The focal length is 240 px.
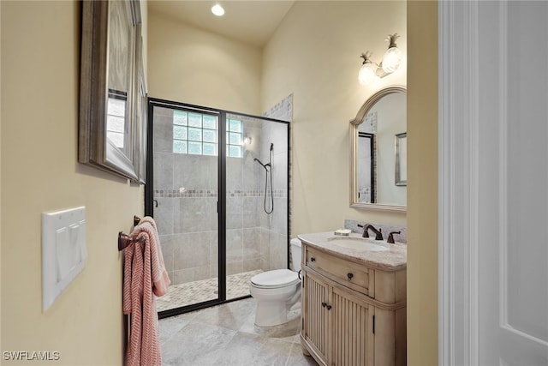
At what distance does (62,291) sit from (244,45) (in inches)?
148

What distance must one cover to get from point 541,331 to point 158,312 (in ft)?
8.44

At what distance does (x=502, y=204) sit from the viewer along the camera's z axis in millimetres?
656

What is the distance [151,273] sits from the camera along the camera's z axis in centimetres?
89

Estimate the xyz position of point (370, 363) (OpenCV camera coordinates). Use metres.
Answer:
(0.48, 0.89, 1.20)

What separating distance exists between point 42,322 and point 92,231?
0.25 meters

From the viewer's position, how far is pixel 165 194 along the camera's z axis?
2.67 m

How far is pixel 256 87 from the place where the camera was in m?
3.54

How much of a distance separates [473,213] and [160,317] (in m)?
2.54

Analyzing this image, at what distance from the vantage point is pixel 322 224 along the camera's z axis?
2.32 metres

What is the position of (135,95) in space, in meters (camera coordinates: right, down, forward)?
(-0.61, -0.38, 1.07)

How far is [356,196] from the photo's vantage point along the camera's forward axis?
1950 mm

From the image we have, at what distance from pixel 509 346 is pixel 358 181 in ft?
4.53

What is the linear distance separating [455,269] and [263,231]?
257 centimetres

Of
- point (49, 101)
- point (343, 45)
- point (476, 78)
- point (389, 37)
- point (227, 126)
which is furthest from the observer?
point (227, 126)

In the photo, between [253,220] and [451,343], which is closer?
[451,343]

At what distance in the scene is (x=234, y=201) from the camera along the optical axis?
9.43ft

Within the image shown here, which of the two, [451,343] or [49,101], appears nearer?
[49,101]

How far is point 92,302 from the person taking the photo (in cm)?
53

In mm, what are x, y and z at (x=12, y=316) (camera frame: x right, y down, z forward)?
(-275, 140, 256)

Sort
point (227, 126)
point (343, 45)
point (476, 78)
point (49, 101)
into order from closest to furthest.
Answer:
point (49, 101) → point (476, 78) → point (343, 45) → point (227, 126)

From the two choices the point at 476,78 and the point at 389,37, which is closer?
the point at 476,78

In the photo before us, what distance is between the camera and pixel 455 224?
68 cm
